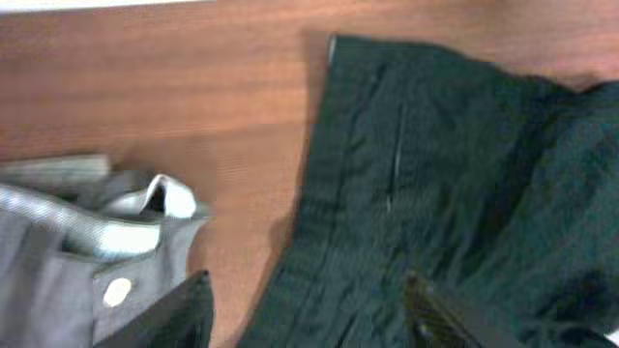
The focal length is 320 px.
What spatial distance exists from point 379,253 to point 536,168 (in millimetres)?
226

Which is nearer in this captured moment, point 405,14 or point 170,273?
point 170,273

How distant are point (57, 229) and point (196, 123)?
0.154m

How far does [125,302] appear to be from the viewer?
247mm

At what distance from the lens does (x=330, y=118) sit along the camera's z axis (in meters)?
0.356

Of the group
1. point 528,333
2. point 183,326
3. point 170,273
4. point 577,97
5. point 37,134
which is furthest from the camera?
point 577,97

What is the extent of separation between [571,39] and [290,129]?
0.398 meters

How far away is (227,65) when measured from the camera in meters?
0.344

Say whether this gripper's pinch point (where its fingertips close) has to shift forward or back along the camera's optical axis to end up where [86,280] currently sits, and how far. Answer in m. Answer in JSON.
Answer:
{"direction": "forward", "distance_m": 0.139}

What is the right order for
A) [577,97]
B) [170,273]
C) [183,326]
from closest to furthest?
[183,326] < [170,273] < [577,97]

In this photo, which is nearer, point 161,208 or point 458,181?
point 161,208

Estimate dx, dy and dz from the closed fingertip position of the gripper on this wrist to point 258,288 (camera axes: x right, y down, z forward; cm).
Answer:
(-5.3, 8.5, 23.2)

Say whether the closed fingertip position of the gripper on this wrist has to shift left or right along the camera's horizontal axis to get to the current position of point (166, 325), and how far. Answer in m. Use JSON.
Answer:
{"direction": "left", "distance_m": 0.029}

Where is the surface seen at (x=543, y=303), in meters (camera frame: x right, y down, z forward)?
(0.275, 0.152, 0.368)

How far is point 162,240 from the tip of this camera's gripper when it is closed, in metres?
0.221

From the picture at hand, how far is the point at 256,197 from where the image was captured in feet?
1.103

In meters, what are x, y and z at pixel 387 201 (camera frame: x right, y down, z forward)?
(0.087, 0.030, 0.357)

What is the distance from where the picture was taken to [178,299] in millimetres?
73

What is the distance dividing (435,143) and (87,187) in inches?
14.60

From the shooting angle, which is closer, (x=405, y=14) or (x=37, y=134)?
(x=37, y=134)

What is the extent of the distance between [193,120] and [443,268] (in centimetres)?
32.3

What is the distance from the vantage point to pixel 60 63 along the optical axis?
319 mm

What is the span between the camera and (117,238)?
0.821 feet

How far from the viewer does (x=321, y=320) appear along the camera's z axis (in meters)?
0.334

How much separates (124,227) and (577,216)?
1.640 feet

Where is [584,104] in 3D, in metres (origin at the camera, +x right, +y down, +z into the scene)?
(0.350, -0.089, 0.396)

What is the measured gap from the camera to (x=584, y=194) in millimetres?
387
